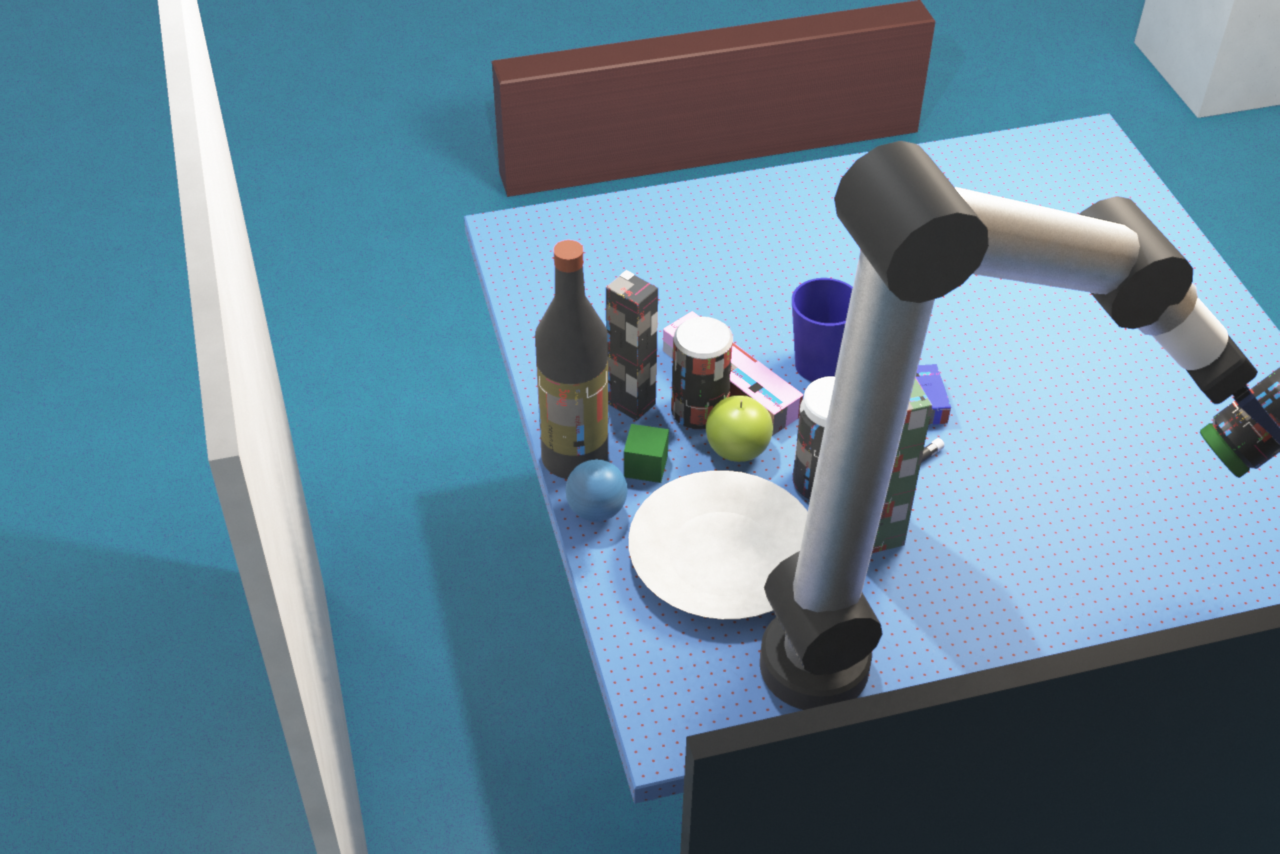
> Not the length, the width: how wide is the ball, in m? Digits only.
0.06
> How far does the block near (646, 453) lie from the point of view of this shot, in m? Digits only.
1.76
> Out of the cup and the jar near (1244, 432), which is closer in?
jar
